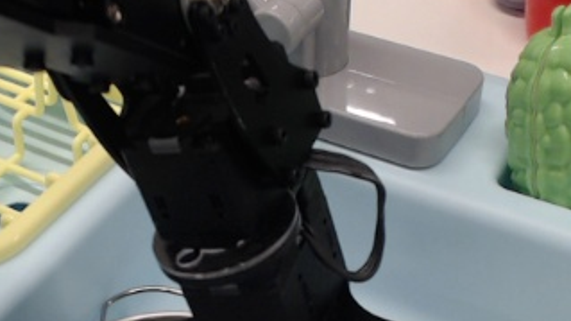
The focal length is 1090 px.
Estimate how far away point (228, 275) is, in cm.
27.1
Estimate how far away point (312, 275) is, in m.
0.303
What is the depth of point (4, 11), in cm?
19.1
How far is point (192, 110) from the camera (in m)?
0.265
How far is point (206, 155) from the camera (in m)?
0.256
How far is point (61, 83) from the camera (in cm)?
25.7
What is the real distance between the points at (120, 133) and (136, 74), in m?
0.039
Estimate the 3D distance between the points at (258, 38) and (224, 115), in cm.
1.9
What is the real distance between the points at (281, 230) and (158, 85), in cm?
5.0
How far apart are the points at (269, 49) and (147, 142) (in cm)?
3.6
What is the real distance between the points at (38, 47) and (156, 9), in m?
0.025
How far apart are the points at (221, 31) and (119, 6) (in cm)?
3.4
